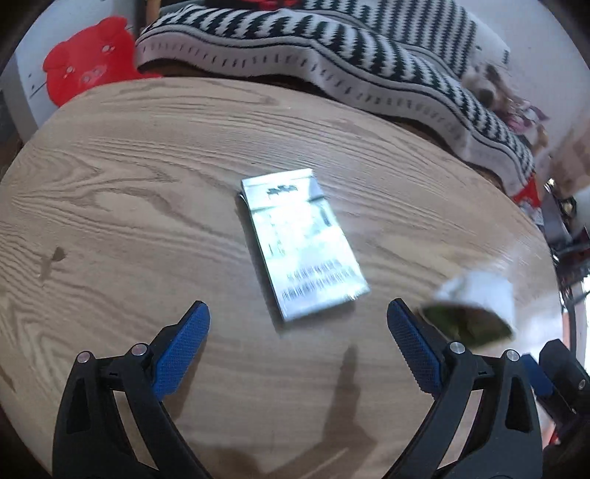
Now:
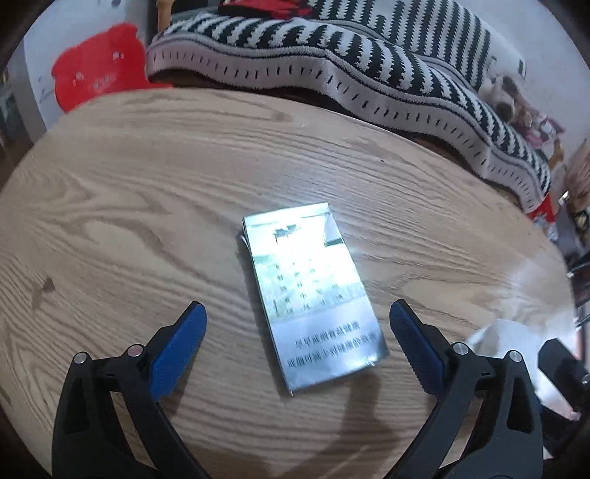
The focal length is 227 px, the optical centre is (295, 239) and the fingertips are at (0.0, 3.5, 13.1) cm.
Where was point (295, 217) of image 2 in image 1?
[284, 179]
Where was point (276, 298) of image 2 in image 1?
[271, 241]
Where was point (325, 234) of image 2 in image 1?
[309, 193]
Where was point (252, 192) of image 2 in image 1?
[246, 162]
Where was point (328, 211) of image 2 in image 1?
[312, 175]
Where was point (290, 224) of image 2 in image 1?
[280, 184]
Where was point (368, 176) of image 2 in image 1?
[346, 149]
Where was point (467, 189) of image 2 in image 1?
[440, 163]
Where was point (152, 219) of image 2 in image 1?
[159, 186]
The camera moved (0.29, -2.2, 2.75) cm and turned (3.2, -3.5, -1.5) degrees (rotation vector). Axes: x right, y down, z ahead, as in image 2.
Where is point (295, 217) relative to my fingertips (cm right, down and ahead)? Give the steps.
Same point in image 1: (284, 179)
Lens distortion: small
Corrected for the turn = (284, 179) rotated by (-3.2, 3.5, 1.5) degrees = (299, 192)
Shift in y = 192 − 217 = -25 px
Pixels from centre = 192 − 239 = -47 px
Depth = (focal length × move down − pixels from centre × move ahead) / shift = (227 × (-2.2) − (-47) × 2.75) / (-25) = (-499.4 − (-129.25)) / (-25) = -370.15 / (-25) = 14.8 cm
Right of the camera = (x − centre x) × depth / focal length = (295 − 295) × 14.8 / 227 = 0.0 cm
Down from the camera = (y − centre y) × depth / focal length = (217 − 239) × 14.8 / 227 = -1.4 cm
Offset = (right, down, depth) − fingertips = (0.0, -1.4, 14.8) − (0.0, 3.5, 13.1) = (0.0, -4.9, 1.7) cm
Between the fingers? no
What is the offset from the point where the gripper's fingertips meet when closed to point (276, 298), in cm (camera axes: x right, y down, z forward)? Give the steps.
Same point in image 1: (271, 241)
Lens distortion: small
Corrected for the turn = (271, 241) rotated by (-3.2, 3.5, 1.5) degrees = (285, 253)
Shift in y = 253 − 298 = -45 px
Pixels from centre = 253 − 239 = 14 px
Depth = (focal length × move down − pixels from centre × move ahead) / shift = (227 × (-2.2) − 14 × 2.75) / (-45) = (-499.4 − 38.5) / (-45) = -537.9 / (-45) = 12.0 cm
Right of the camera = (x − centre x) × depth / focal length = (276 − 295) × 12.0 / 227 = -1.0 cm
Down from the camera = (y − centre y) × depth / focal length = (298 − 239) × 12.0 / 227 = 3.1 cm
Offset = (right, down, depth) − fingertips = (-1.0, 3.1, 12.0) − (0.0, 3.5, 13.1) = (-1.0, -0.4, -1.1) cm
Between the fingers? yes
